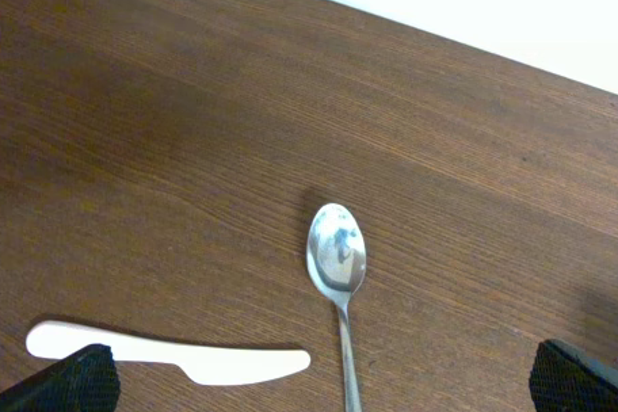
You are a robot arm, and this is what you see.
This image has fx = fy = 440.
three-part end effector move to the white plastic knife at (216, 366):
69 mm left, then 136 mm down, then 132 mm forward
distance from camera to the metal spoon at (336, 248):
294 mm
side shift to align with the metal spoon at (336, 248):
6 mm right
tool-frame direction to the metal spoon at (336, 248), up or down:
down
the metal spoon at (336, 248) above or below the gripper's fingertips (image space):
above
